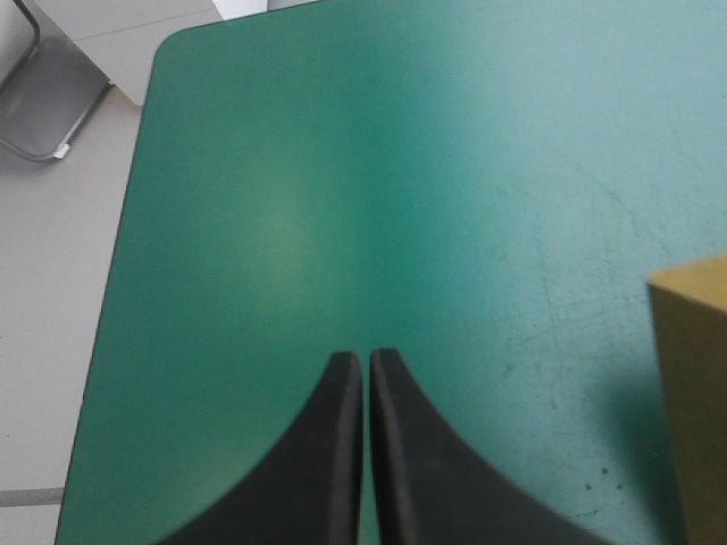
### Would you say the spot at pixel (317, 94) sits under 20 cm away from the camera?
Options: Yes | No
No

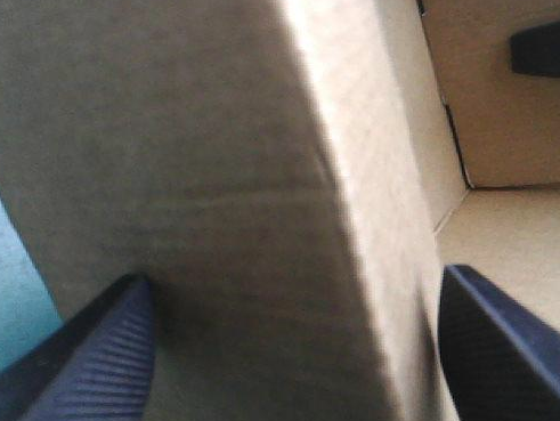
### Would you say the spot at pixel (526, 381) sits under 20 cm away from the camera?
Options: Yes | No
Yes

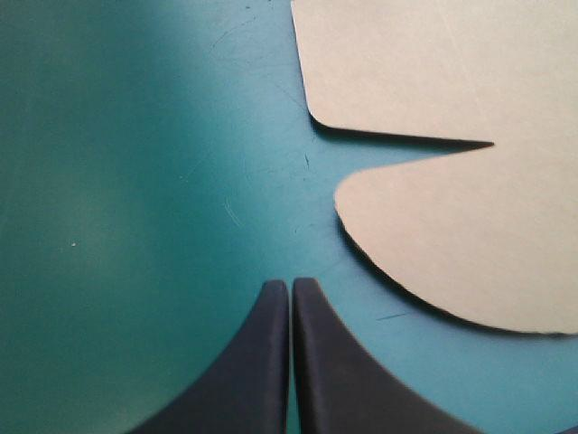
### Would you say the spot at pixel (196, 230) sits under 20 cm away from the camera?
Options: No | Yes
No

